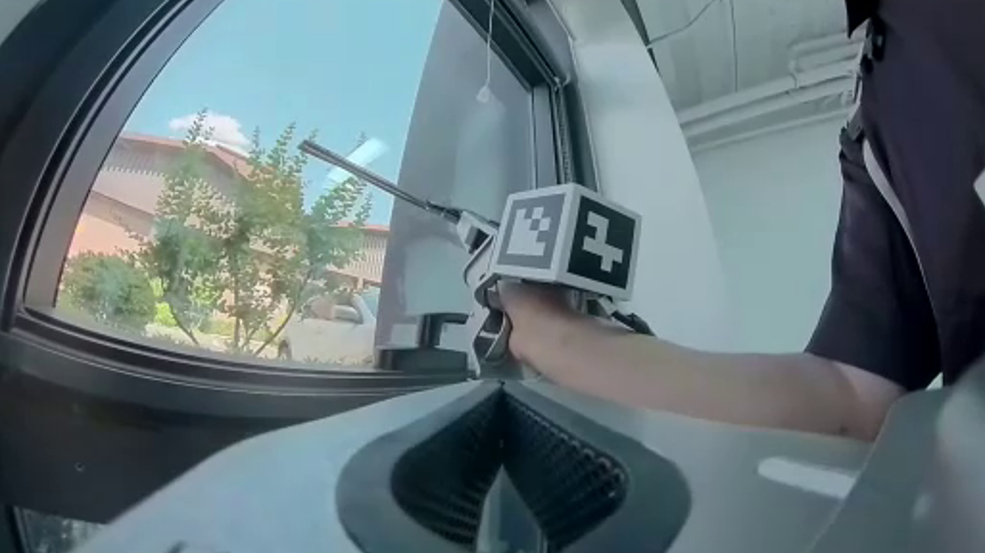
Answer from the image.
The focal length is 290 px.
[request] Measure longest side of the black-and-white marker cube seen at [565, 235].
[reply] About 9.8 cm
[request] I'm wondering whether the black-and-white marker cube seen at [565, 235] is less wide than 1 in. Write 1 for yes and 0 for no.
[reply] 0
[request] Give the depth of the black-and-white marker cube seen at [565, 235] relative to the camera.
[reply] About 17.0 cm
